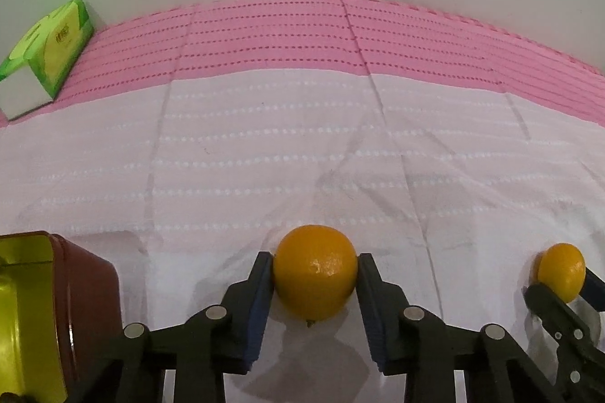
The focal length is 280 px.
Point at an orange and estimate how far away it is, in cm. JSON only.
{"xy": [316, 260], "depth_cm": 10.3}
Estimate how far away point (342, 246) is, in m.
0.109
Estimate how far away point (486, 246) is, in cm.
14.1
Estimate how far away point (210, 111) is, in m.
0.172
